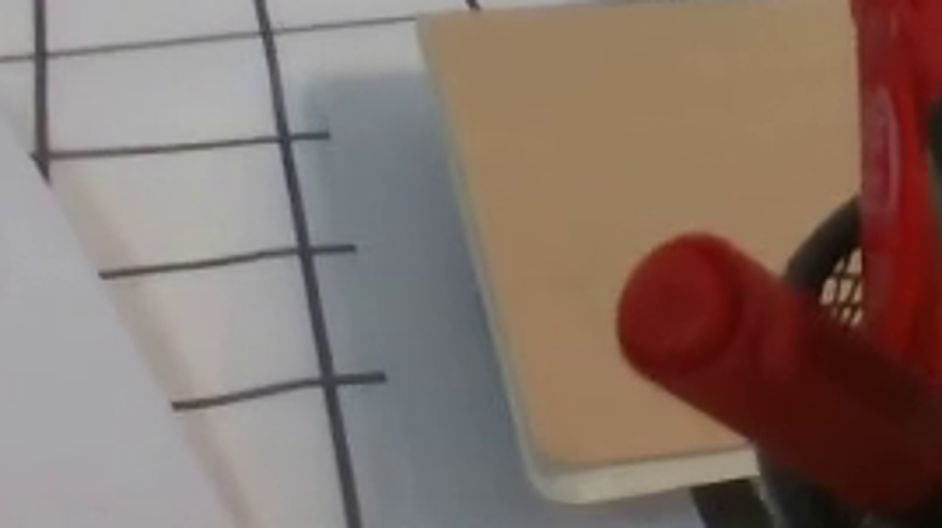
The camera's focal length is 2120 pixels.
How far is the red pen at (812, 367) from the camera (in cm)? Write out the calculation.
Real size ≈ 1.1 cm
Edges: (758, 448), (842, 323)
Size in pixels = √((842 − 758)² + (448 − 323)²) = 151 px
Depth = focal length × real size ÷ size in pixels = 2120 × 1.1 ÷ 151 = 15.4 cm
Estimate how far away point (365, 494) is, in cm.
35.0
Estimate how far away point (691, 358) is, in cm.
14.7
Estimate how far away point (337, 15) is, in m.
0.484
